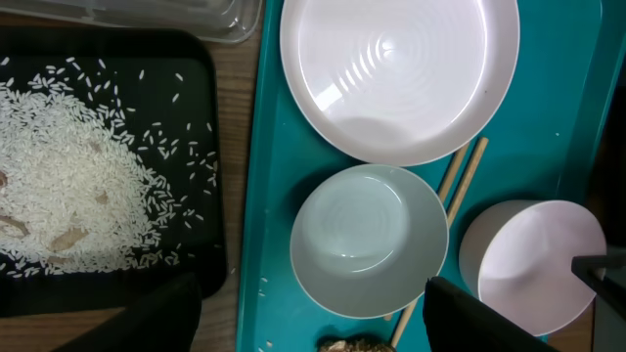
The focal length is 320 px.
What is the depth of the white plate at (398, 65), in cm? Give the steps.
Physical span ≈ 17.5 cm
Edges: (288, 83), (509, 83)
Span in pixels = 509 − 288 = 221 px
Depth = focal length × physical span / span in pixels = 320 × 17.5 / 221 = 25.3 cm
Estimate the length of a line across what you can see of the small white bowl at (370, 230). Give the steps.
Physical span ≈ 11.9 cm
Edges: (311, 298), (426, 183)
Span in pixels = √((426 − 311)² + (298 − 183)²) = 163 px
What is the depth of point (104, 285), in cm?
25.4
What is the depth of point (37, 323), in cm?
25.8
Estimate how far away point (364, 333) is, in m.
0.298
